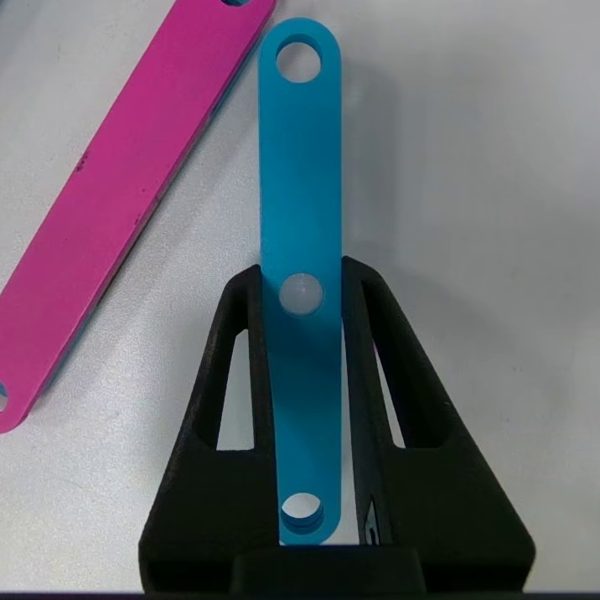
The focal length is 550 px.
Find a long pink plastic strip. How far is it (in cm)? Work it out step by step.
Position in the image: (189, 64)
Endpoints: (69, 179), (144, 224)
Apparent size = √((144 - 69)² + (224 - 179)²) = 87 px
True size ≈ 2.0 cm
Depth = focal length × true size / apparent size = 550 × 2.0 / 87 = 12.6 cm
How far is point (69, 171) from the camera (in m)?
0.137
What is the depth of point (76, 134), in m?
0.137
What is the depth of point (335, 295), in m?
0.128
